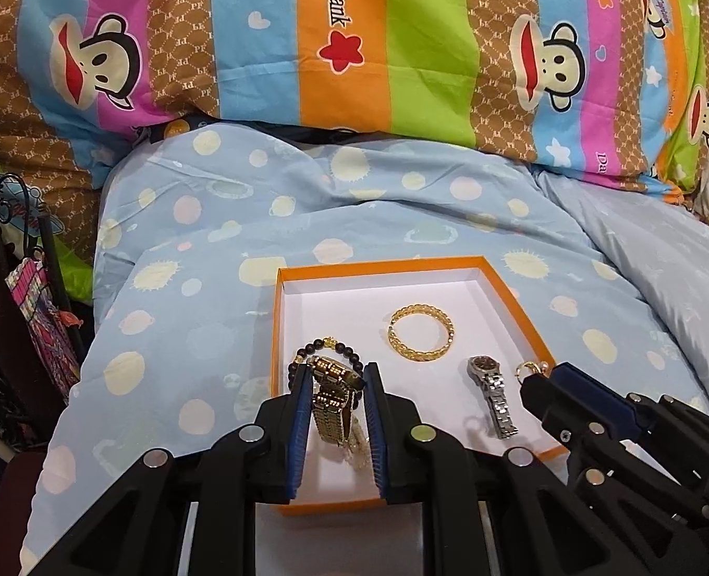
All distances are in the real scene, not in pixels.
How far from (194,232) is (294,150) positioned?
0.19 meters

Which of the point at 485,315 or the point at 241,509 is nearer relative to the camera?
the point at 241,509

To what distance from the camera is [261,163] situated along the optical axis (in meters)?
0.45

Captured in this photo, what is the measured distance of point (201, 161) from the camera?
428 mm

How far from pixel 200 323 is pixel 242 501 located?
0.799 feet

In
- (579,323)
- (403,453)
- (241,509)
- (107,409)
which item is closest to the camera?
(241,509)

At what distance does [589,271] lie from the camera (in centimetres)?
34.2

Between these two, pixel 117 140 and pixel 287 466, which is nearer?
pixel 287 466

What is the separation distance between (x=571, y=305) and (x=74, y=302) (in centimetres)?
77.6

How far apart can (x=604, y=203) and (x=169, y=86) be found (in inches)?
30.82

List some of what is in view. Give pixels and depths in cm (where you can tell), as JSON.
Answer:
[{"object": "silver watch", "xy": [491, 395], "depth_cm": 21.1}, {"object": "gold watch", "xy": [331, 399]}, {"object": "gold bangle", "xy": [421, 334]}, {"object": "striped monkey-print pillow", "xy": [347, 45], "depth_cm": 36.6}, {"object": "orange tray", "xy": [524, 310]}]

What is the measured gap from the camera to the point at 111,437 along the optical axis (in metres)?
0.17

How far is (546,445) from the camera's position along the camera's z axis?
182mm

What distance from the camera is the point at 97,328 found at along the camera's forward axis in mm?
373

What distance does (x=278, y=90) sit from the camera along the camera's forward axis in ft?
1.30

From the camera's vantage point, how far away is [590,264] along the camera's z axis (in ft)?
1.15

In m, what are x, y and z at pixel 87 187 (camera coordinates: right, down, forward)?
(-0.459, -0.176, 0.392)

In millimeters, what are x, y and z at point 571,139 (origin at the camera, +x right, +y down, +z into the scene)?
(447, -299, 491)
